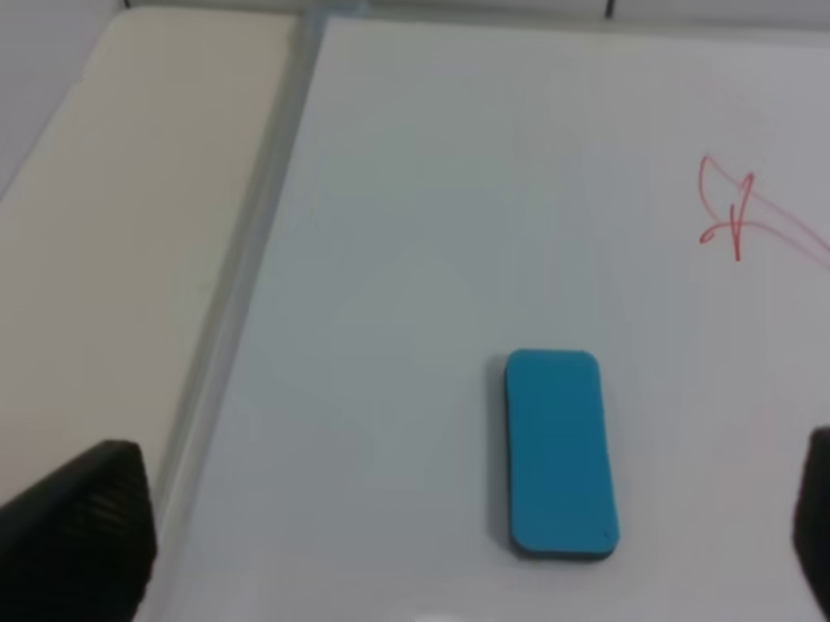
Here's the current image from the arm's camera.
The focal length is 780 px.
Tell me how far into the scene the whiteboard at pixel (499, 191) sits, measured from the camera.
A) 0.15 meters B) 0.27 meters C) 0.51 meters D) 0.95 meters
C)
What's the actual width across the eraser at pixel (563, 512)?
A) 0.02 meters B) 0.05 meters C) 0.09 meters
B)
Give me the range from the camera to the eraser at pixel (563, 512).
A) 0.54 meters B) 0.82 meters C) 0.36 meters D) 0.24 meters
C)
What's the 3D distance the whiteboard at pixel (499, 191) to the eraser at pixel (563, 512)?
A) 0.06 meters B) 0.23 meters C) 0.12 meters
B)
